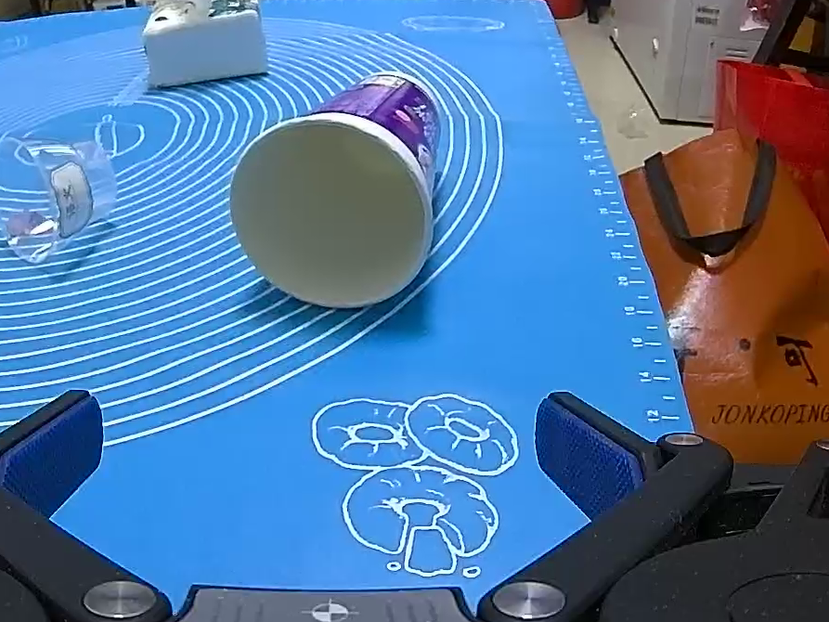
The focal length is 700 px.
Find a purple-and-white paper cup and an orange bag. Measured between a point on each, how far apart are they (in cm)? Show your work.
Purple-and-white paper cup: at (333, 192), depth ≈ 26.2 cm
Orange bag: at (757, 305), depth ≈ 55.5 cm
Difference in the image plane ≈ 40.4 cm
Depth difference = 55.5 − 26.2 = 29.3 cm
Distance = √(difference in the image plane² + depth difference²) = √(40.4² + 29.3²) = 49.9 cm
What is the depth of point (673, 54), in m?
1.320
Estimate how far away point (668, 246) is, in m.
0.624
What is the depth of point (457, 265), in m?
0.306
